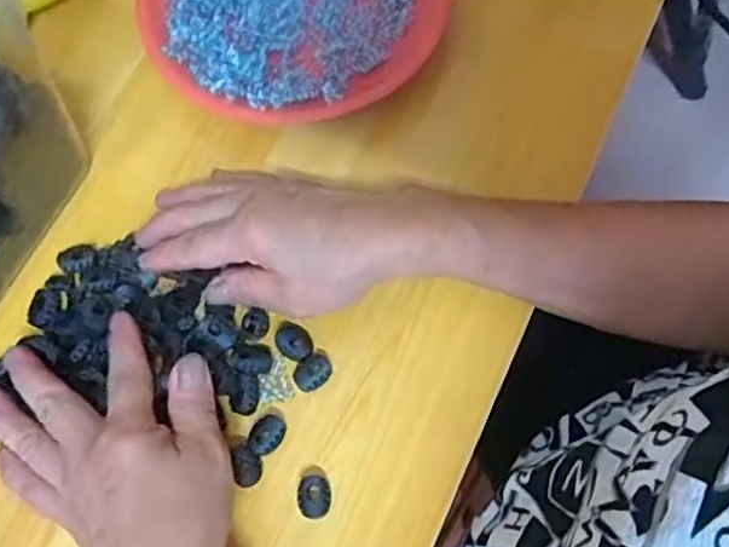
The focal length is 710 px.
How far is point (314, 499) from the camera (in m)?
0.37
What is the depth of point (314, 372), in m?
0.39
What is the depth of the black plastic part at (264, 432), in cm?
37.9
